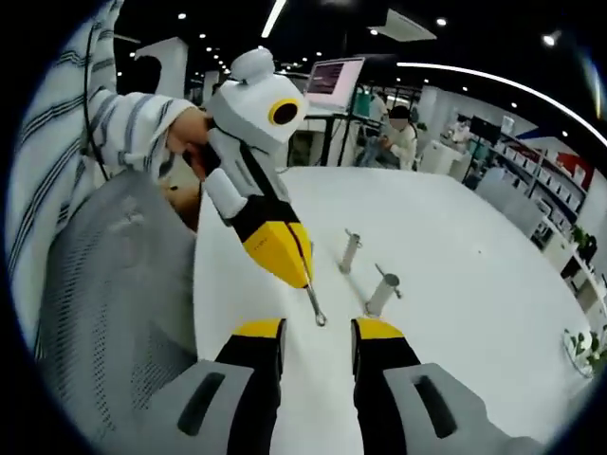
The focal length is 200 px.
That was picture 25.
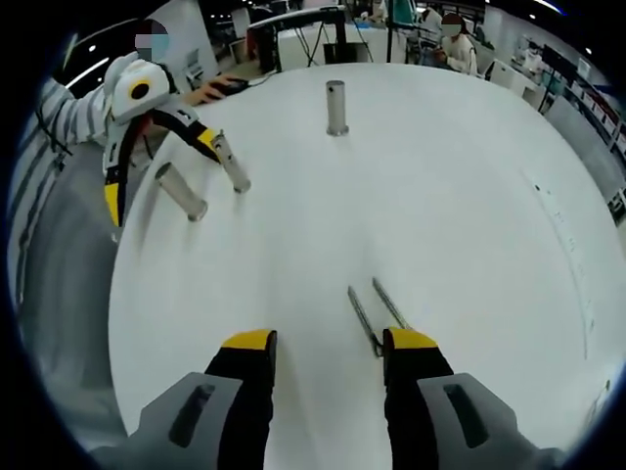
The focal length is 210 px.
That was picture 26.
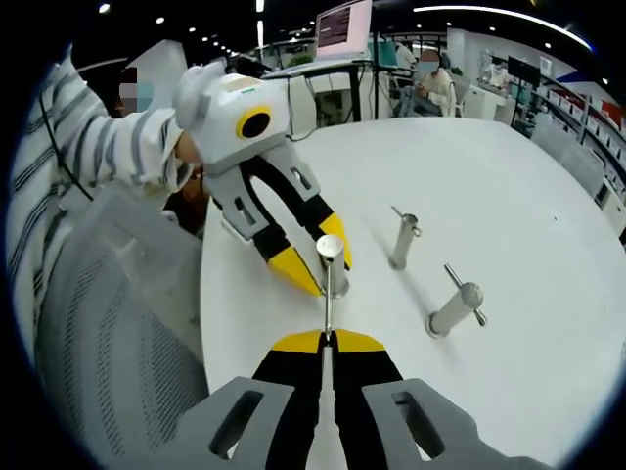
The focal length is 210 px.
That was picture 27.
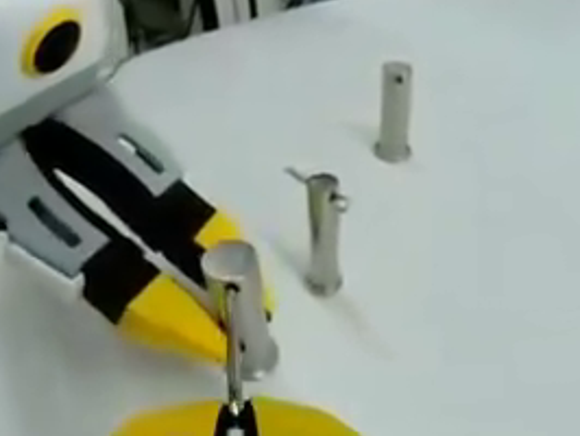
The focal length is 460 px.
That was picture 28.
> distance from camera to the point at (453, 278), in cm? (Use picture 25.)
29.8 centimetres
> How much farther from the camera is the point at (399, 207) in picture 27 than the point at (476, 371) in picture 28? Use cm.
7.1 centimetres
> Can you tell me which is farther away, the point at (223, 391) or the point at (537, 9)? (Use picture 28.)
the point at (537, 9)
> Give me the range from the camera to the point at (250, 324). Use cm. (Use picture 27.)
17.6 centimetres
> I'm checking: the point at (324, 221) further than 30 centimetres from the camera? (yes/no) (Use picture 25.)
yes
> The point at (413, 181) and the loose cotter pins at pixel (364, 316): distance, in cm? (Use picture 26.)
12.9 centimetres
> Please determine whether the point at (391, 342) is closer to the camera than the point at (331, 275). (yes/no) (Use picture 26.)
yes
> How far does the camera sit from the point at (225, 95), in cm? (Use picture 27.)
9.4 centimetres
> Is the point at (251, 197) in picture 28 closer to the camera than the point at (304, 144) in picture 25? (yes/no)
yes
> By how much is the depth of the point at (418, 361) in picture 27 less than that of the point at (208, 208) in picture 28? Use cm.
5.6 centimetres
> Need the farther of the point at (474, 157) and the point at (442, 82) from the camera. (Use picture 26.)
the point at (442, 82)
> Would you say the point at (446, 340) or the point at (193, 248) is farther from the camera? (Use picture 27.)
the point at (193, 248)
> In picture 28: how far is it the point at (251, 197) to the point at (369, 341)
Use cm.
12.5 centimetres
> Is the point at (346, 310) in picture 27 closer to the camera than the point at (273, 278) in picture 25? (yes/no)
yes
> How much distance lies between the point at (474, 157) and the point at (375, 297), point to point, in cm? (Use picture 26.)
21.0 centimetres
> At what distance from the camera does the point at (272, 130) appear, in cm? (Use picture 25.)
15.4 centimetres
